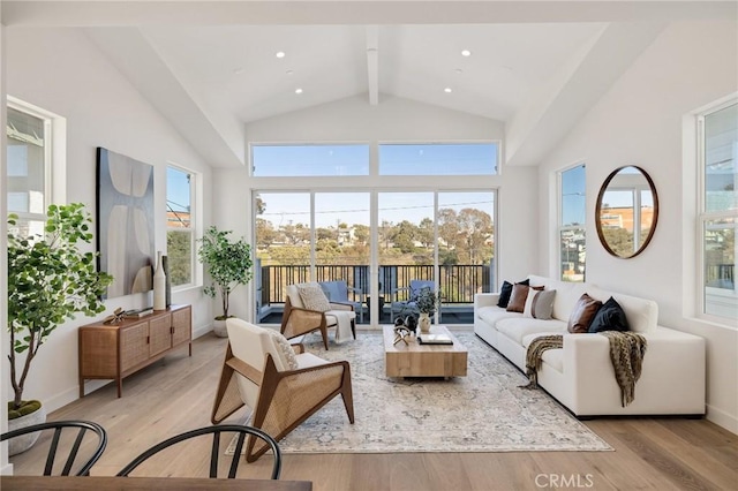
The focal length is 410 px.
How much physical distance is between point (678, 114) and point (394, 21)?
8.91 feet

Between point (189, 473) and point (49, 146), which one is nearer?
point (189, 473)

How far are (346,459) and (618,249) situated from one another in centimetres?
359

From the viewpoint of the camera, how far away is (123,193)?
13.5 feet

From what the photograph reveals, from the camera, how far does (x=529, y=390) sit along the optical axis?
12.2ft

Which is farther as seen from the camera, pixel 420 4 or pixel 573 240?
pixel 573 240

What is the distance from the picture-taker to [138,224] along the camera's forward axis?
14.3 feet

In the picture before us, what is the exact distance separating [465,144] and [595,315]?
354 cm

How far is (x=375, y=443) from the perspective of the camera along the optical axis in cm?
273

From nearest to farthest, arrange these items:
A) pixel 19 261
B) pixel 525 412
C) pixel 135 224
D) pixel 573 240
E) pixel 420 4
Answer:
pixel 420 4
pixel 19 261
pixel 525 412
pixel 135 224
pixel 573 240

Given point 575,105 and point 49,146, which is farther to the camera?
point 575,105

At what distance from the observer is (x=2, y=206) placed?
217 centimetres

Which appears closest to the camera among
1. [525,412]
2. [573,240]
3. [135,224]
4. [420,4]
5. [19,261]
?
[420,4]

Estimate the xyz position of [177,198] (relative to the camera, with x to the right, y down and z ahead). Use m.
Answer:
(-2.61, -0.63, 5.55)

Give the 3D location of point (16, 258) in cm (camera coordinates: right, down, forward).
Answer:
(-218, 8, 253)

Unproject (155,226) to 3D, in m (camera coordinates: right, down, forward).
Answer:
(-2.48, -0.22, 4.73)

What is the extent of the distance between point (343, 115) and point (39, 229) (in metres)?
4.23

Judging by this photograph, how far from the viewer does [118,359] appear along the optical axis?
3484mm

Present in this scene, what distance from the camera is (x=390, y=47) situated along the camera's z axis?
4887mm

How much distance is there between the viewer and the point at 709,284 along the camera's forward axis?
3311 millimetres

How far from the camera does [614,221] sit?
4.45 m

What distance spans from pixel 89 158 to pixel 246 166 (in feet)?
9.23

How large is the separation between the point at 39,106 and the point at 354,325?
13.3ft
